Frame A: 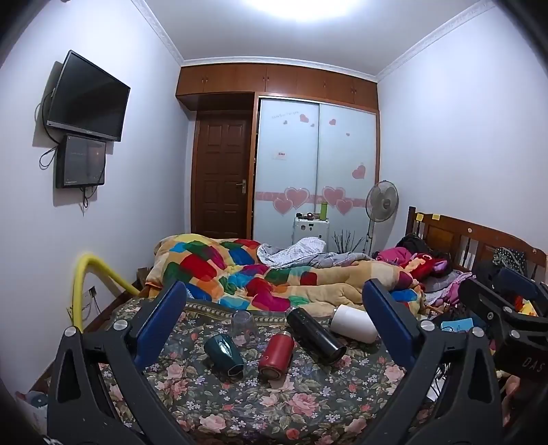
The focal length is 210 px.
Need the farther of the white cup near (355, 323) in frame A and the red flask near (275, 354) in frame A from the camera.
The white cup
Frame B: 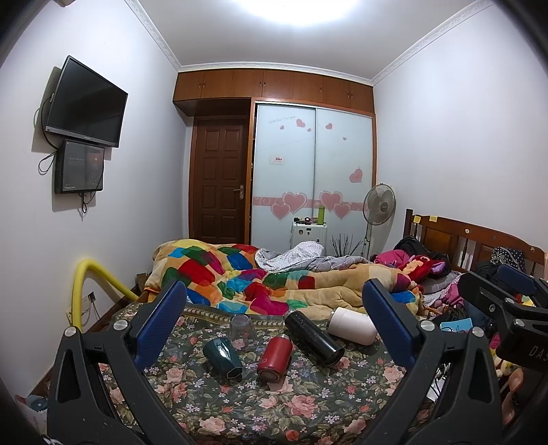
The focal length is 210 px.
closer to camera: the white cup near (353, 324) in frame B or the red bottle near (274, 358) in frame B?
The red bottle
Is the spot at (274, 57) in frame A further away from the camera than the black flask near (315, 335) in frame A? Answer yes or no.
Yes
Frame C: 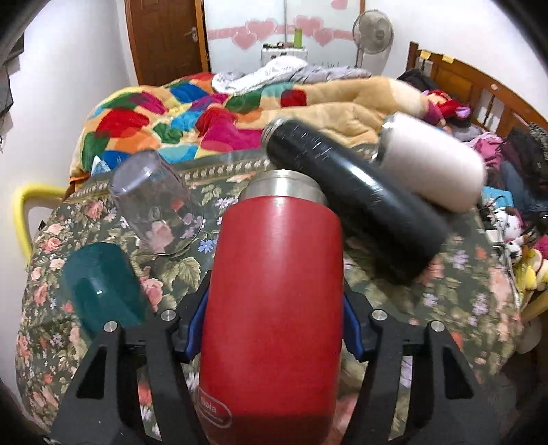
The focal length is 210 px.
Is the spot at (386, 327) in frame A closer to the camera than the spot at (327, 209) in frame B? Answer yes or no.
Yes
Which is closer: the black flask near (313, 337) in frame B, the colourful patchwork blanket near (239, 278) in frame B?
The black flask
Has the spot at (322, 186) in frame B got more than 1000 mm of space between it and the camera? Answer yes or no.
Yes
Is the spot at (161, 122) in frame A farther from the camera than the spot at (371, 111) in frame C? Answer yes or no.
Yes
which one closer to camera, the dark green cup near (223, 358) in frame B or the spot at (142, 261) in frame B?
The dark green cup near (223, 358) in frame B
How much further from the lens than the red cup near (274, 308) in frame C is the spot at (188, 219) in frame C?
119 mm
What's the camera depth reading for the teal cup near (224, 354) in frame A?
370 mm
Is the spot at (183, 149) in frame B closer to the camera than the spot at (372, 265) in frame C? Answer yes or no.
No
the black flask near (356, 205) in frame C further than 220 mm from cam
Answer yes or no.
No
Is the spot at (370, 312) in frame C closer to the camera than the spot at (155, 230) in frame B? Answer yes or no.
Yes
